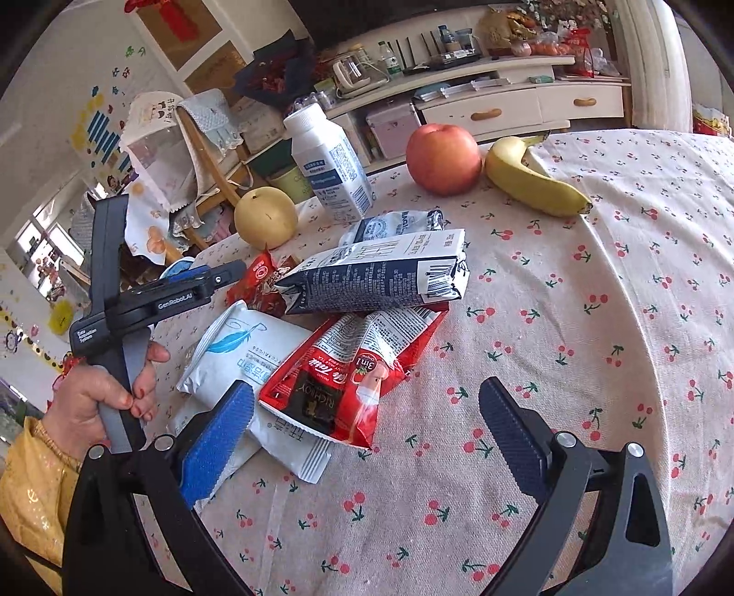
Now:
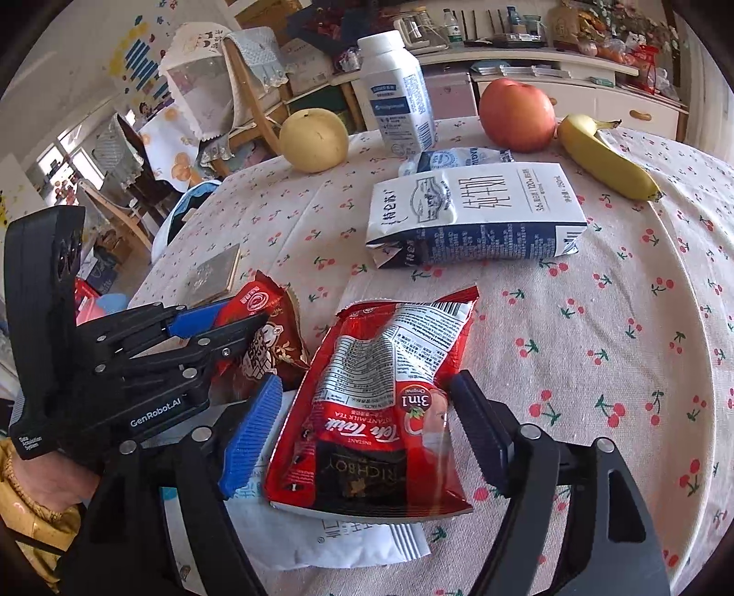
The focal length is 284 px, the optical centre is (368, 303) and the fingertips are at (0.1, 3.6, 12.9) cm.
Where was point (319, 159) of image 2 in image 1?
[272, 237]
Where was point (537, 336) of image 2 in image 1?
[466, 383]
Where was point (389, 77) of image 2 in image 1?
[316, 153]
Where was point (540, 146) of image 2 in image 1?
[467, 187]
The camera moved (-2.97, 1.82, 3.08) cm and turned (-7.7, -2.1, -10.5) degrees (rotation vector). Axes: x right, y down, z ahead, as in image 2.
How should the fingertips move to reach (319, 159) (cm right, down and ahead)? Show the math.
In image 1: (272, 237)
Lens distortion: large, but it has little effect on this depth
With the camera's turn undone = (272, 237) rotated by (7.7, 2.1, 10.5) degrees = (297, 180)
Shift in x = 297 - 319 = -22 px
Pixels from centre = 297 - 368 = -71 px
Depth = (focal length * move right - pixels from centre * move ahead) / shift = (284 * (-2.97) - (-71) * 3.08) / (-22) = (-843.48 - (-218.68)) / (-22) = -624.8 / (-22) = 28.4 cm
Right of the camera ≈ -5.5 cm
Down from the camera ≈ -16.1 cm
Offset = (right, down, depth) - fingertips = (-5.5, -16.1, 28.4) - (0.1, 3.6, 12.9) = (-5.6, -19.7, 15.5) cm
Would closing now pinch that exact spot? no
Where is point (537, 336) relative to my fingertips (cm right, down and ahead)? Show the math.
In image 1: (466, 383)
Lens distortion: too large to triangulate
Depth ≈ 12.0 cm
Right of the camera ≈ 8.2 cm
Down from the camera ≈ 1.6 cm
Offset = (right, down, depth) - fingertips = (8.2, 1.6, 12.0) - (0.1, 3.6, 12.9) = (8.1, -2.0, -0.9) cm
Would closing now pinch that exact spot? no
